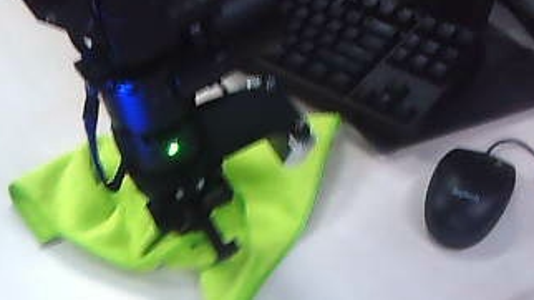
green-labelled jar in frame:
no
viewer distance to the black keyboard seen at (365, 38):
0.708m
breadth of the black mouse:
0.061m
